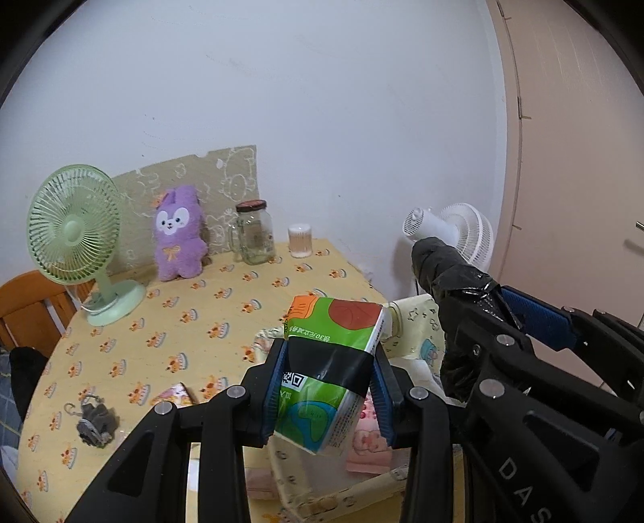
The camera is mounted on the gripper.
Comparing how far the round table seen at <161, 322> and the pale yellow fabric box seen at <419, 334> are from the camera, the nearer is the pale yellow fabric box.
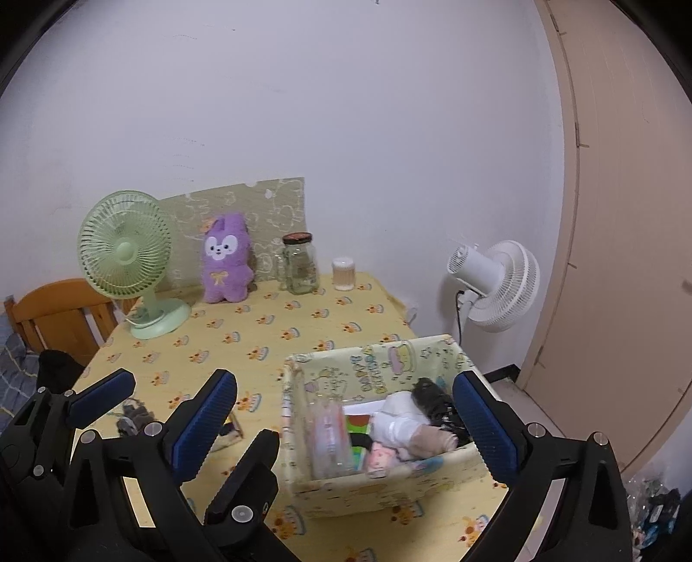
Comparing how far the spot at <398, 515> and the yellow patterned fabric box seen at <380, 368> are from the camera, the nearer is the spot at <398, 515>.
